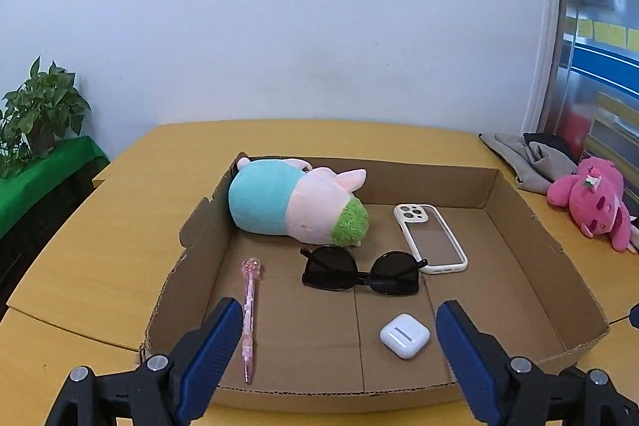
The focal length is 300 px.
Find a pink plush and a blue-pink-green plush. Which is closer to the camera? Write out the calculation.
Pink plush: at (591, 194), depth ≈ 44.3 cm
Blue-pink-green plush: at (288, 204), depth ≈ 36.1 cm
Comparison: 36.1 < 44.3
Closer to the camera: blue-pink-green plush
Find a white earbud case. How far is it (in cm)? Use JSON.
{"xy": [404, 336], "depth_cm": 27.5}
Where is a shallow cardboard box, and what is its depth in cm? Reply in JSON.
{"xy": [572, 275], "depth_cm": 27.8}
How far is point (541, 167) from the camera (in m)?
0.624
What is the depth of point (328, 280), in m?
0.338
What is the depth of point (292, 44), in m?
0.762
